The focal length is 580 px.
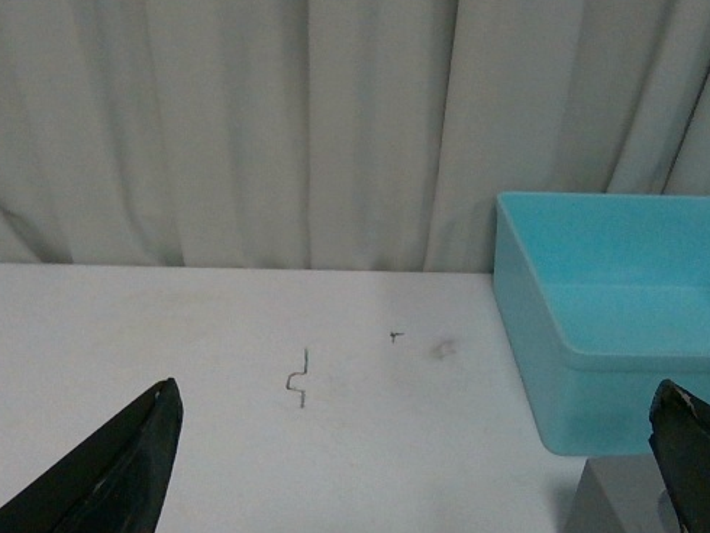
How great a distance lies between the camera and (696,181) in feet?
1.785

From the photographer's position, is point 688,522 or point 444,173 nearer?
point 688,522

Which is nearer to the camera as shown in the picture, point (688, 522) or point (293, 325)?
point (688, 522)

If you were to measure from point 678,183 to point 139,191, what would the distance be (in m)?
0.520

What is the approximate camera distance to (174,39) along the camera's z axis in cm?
46.8

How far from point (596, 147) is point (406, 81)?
191 millimetres

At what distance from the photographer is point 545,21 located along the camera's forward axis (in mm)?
453

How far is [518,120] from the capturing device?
0.503 metres

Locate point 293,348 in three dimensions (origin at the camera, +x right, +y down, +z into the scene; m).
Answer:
(-0.054, 0.072, 0.508)

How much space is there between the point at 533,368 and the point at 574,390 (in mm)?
64

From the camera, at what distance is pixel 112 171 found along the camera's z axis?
54.3cm

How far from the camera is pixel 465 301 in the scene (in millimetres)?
566

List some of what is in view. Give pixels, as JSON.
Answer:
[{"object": "blue box", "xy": [641, 401]}]

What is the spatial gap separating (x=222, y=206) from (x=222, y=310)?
10.1 cm

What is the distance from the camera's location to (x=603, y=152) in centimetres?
53.6

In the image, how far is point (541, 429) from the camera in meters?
0.420

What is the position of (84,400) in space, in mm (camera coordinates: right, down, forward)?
(-213, 106, 453)

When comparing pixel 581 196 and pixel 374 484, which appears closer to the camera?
pixel 374 484
